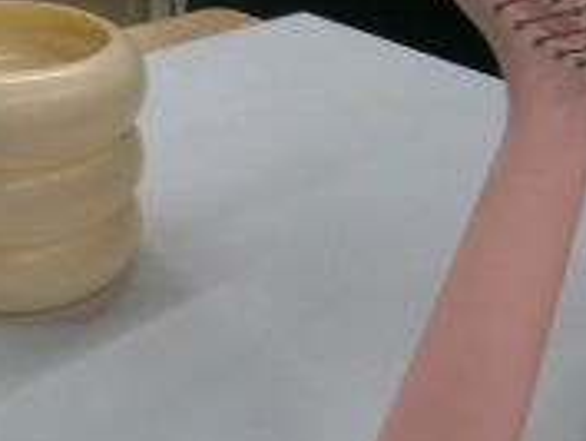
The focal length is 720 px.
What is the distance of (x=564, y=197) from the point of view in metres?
0.151

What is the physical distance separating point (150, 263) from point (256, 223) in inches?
2.49

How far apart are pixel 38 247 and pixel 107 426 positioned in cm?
7.4

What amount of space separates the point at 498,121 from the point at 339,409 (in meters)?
0.297

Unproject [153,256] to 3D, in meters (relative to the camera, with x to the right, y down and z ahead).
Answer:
(-0.064, 0.017, 0.326)

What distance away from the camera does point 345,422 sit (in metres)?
0.257

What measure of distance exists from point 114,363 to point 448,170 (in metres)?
0.245

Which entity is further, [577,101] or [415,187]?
[415,187]

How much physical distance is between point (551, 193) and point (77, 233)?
7.08 inches

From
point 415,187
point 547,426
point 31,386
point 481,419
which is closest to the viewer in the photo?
point 481,419

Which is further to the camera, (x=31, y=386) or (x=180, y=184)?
(x=180, y=184)

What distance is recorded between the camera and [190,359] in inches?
10.69

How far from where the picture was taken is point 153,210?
1.177 ft

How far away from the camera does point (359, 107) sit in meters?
0.495

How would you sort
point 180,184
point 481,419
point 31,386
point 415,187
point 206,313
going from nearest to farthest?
point 481,419 → point 31,386 → point 206,313 → point 180,184 → point 415,187

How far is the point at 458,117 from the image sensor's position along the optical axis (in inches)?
19.63

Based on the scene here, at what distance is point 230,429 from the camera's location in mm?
246

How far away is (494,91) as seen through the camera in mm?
546

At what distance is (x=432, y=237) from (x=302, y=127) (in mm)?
127

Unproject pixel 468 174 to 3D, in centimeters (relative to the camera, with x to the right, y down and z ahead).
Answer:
(10.0, -2.6, 43.4)

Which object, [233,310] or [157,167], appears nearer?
[233,310]

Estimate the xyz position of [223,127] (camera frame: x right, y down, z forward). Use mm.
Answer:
(-44, -57, 448)

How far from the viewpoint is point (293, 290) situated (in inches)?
12.57
